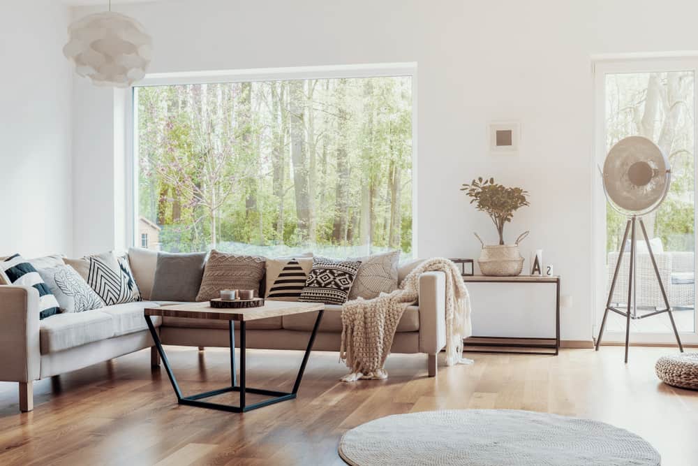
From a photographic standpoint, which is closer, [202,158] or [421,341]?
[421,341]

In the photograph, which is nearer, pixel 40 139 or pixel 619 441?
pixel 619 441

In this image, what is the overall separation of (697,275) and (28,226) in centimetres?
535

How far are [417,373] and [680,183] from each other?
2.79 metres

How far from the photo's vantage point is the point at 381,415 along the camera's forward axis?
3.68 meters

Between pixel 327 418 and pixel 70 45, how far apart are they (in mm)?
2343

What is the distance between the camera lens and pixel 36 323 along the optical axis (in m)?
3.88

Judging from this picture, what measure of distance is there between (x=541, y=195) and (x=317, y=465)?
3.72m

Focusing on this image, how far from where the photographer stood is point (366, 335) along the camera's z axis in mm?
4680

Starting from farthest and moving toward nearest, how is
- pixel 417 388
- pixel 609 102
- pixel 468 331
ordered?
1. pixel 609 102
2. pixel 468 331
3. pixel 417 388

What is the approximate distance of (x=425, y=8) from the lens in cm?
614

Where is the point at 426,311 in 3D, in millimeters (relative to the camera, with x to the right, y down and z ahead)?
(487, 494, 4715)

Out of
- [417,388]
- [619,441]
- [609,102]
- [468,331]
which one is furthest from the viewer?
[609,102]

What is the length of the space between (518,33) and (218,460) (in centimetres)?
437

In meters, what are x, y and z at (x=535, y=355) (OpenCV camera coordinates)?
(1.37, 0.91, 5.56)

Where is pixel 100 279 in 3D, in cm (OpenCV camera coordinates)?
(-170, 32, 517)

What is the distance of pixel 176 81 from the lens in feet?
22.2

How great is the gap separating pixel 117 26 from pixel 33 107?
267cm

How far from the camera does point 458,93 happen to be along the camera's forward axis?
6113 millimetres

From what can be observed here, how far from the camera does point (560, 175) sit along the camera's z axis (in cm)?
597

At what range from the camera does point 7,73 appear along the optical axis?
5859mm

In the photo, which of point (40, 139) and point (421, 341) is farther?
point (40, 139)

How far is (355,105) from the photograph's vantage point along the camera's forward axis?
646 centimetres
